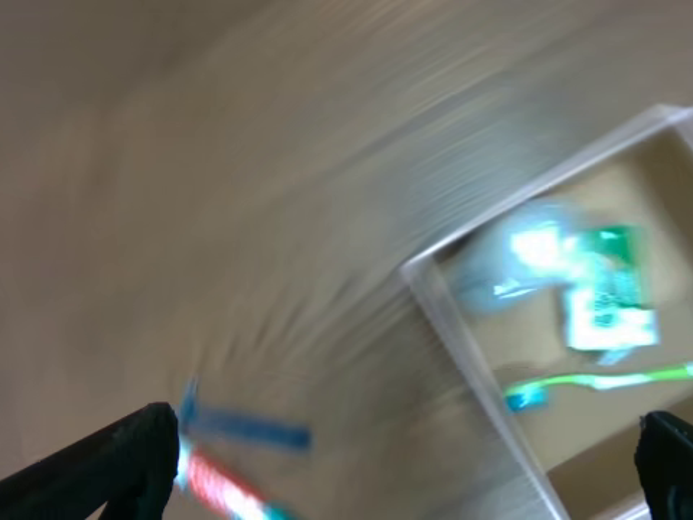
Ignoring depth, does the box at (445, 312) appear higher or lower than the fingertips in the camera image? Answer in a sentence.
The box at (445, 312) is higher in the camera image.
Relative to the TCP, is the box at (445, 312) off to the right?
yep
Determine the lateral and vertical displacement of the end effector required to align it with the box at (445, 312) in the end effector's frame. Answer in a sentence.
The gripper should go 2.7 centimeters to the right and 13.6 centimeters down.
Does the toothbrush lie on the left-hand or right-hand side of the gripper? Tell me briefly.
From what I can see, right.
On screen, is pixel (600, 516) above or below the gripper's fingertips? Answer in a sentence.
Pixel (600, 516) appears below the gripper's fingertips in the frame.
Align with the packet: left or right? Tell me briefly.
Looks like right.
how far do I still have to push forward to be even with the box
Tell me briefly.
Roughly 25.8 centimeters ahead of the tips.
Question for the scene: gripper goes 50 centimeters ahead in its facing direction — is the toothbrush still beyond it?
nope
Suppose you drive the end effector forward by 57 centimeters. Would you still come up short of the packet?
nope
